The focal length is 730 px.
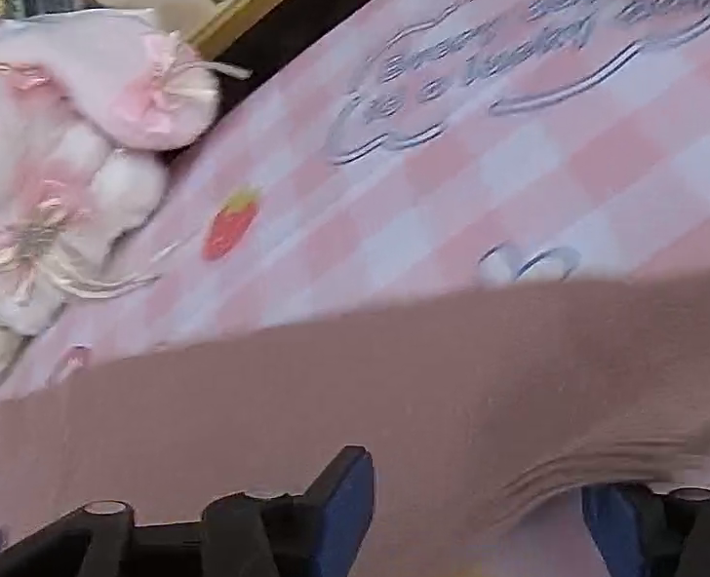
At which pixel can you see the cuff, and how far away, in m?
[675,401], 0.151 m

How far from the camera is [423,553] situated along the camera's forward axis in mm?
177

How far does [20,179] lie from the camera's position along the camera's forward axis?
1.239 feet

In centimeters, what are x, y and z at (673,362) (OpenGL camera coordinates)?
(7.3, -1.7, -15.7)

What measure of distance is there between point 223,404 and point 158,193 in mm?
196

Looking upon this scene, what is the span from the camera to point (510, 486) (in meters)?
0.169

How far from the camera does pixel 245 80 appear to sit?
428 mm

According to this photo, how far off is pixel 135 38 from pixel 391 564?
1.058 feet

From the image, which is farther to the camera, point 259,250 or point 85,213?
point 85,213

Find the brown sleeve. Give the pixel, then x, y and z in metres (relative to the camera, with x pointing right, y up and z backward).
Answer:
(401, 390), at (0.013, -0.029, -0.208)

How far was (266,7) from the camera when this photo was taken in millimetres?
400

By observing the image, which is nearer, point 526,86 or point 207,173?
point 526,86

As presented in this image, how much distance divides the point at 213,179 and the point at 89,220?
0.262 ft

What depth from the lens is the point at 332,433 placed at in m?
0.214

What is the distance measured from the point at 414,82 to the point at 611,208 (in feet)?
0.442

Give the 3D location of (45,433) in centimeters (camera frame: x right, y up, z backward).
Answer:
(-16.4, -7.4, -35.2)

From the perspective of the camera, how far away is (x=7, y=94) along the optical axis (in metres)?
0.356

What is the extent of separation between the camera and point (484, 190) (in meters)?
0.239

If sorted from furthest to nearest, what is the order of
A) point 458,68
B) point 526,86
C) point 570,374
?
point 458,68 > point 526,86 > point 570,374
